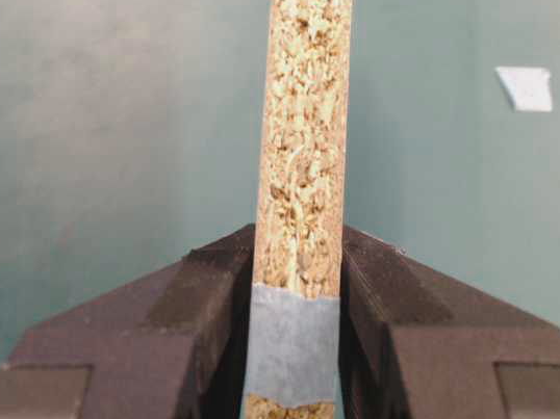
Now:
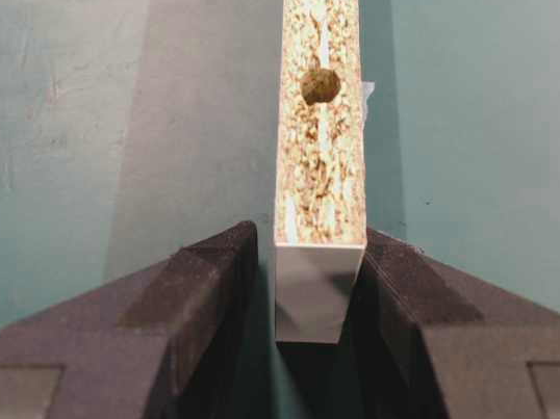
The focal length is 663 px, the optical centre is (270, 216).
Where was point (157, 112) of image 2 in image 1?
hidden
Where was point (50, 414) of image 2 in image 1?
on the gripper
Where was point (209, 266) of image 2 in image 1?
on the gripper
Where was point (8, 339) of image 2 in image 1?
on the gripper
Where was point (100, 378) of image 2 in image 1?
on the gripper
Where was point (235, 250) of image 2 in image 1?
on the gripper
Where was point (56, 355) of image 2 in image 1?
on the gripper
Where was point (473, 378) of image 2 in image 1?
on the gripper
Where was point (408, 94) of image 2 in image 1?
hidden
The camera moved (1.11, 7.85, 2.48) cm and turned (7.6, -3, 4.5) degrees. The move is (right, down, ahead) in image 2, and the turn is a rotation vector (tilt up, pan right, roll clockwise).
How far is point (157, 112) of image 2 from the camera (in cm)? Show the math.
Match in image 1: hidden, so can't triangulate
Estimated depth ≈ 17.6 cm
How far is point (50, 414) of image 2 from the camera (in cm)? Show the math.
Match in image 1: it moves with the camera, so can't triangulate
Estimated depth ≈ 6.8 cm
